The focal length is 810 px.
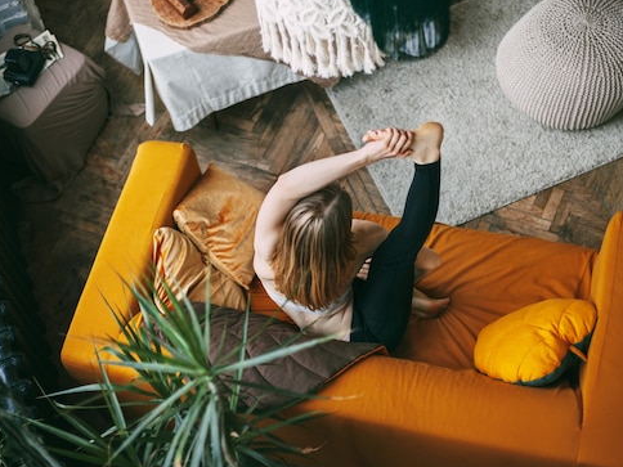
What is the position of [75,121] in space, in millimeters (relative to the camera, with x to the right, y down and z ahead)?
(-891, -422, 3038)

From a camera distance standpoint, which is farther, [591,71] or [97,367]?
[591,71]

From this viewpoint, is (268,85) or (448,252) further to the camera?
(268,85)

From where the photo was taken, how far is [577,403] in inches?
73.2

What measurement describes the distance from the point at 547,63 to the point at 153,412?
2049mm

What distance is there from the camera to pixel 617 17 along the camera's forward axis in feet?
9.49

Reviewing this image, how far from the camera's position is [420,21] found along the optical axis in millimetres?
608

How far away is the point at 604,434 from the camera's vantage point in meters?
1.81

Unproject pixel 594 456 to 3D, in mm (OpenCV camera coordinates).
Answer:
(620, 489, 1794)

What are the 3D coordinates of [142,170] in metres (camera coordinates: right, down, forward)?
(-0.49, -0.18, 2.34)

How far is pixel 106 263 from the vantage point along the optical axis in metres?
2.21

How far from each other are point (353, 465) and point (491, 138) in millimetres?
1412

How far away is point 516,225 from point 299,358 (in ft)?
4.20

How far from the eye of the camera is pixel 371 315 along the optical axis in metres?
2.10

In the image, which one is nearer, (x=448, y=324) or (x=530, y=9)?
(x=448, y=324)

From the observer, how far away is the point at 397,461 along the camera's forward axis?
2.08 metres

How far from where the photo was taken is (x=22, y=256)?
2.86m

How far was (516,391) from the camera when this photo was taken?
6.18 feet

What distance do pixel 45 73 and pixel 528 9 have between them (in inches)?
76.8

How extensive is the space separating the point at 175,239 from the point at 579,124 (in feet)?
5.36

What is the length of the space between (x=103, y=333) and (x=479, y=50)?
197cm
